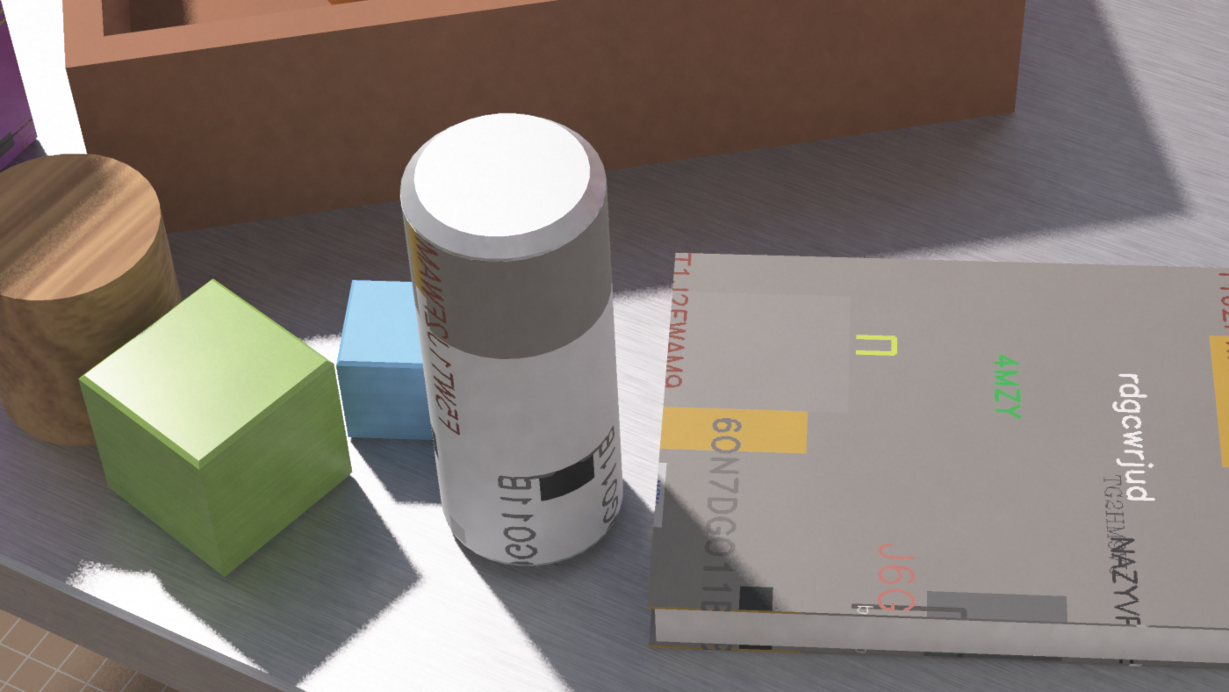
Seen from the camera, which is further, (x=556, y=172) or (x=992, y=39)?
(x=992, y=39)

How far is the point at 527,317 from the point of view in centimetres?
68.8

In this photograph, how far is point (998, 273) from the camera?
2.672 feet

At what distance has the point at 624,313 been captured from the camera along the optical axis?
835mm

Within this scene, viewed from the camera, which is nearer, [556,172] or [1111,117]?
[556,172]

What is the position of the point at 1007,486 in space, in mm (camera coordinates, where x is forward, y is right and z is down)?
(759, 111, 40)

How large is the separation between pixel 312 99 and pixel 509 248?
0.604 feet

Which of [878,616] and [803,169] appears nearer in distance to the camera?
[878,616]

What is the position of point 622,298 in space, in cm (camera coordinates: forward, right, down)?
(84.0, 0.3, -1.5)

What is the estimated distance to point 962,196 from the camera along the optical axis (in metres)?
0.864

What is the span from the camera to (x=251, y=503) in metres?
0.762

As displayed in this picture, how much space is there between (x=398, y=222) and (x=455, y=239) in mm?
195

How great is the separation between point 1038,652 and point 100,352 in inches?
11.09

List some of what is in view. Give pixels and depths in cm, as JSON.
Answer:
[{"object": "can", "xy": [517, 335], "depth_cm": 69.3}]

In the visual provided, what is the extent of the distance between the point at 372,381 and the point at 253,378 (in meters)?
0.043

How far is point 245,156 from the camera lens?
2.780 ft

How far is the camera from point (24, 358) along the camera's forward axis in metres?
0.781

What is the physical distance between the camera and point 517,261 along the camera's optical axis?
2.207 feet
